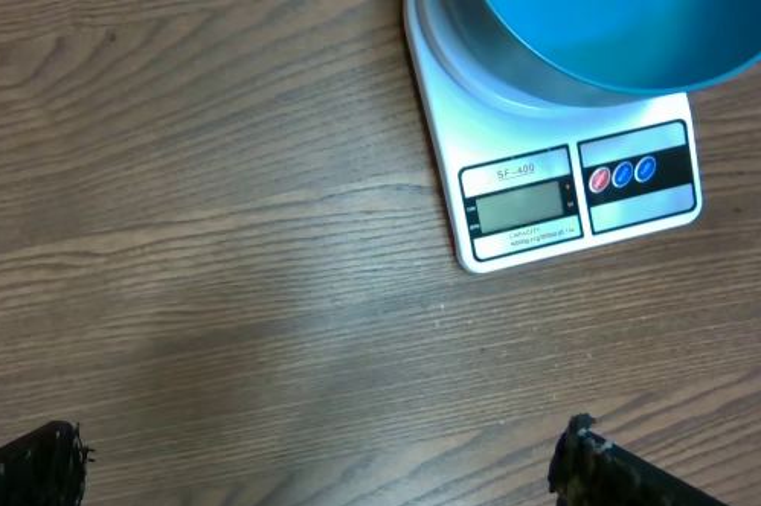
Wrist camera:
gap fingertips the white scale at (572, 177): 26 cm.
fingertip-to-blue bowl at (636, 46) lateral offset: Right by 17 cm.
TCP approach offset of the blue bowl at (636, 46): 23 cm.
